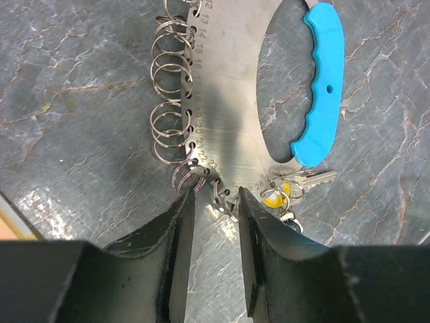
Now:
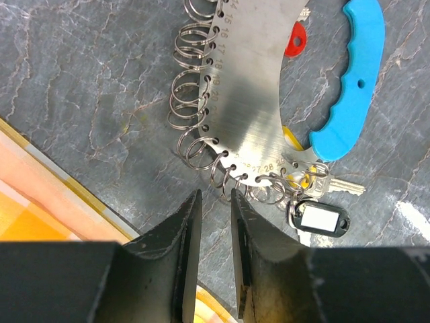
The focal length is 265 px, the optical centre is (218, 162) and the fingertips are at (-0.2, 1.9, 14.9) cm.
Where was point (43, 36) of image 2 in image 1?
out of view
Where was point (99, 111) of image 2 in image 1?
[17, 80]
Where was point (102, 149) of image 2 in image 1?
[10, 123]
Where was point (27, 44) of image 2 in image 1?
out of view
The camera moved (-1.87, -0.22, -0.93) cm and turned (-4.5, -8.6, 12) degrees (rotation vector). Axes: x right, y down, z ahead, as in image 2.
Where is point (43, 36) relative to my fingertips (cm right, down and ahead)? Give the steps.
Same point in image 1: out of view, so can't triangulate
Depth: about 13.9 cm
Right of the camera: about -9.4 cm
Down from the camera: about -6.7 cm
Offset = (right, down, depth) - fingertips = (-9.4, -6.7, 13.9) - (-0.2, 1.9, 14.9) = (-9.2, -8.6, -1.0) cm
Is that point where the fingertips would close? no
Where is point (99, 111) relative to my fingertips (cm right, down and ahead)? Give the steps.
Same point in image 1: (17, 80)
Lens distortion: small
Without the rotation = (17, 80) rotated by (4.5, 8.6, -12) degrees = (57, 103)
Parallax in x = 57 - 99 = -42 px
Pixels from centre = 57 - 218 = -161 px
Depth = (focal length * move right - pixels from centre * move ahead) / parallax = (265 * (-1.87) - (-161) * (-0.93)) / (-42) = (-495.55 - 149.73) / (-42) = -645.28 / (-42) = 15.4 cm
Right of the camera = (x - centre x) * depth / focal length = (99 - 218) * 15.4 / 265 = -6.9 cm
Down from the camera = (y - centre y) * depth / focal length = (111 - 162) * 15.4 / 265 = -3.0 cm
Offset = (right, down, depth) - fingertips = (-6.9, -3.0, 15.4) - (-0.2, 1.9, 14.9) = (-6.7, -4.9, 0.5) cm
Is that point where the fingertips would close? no
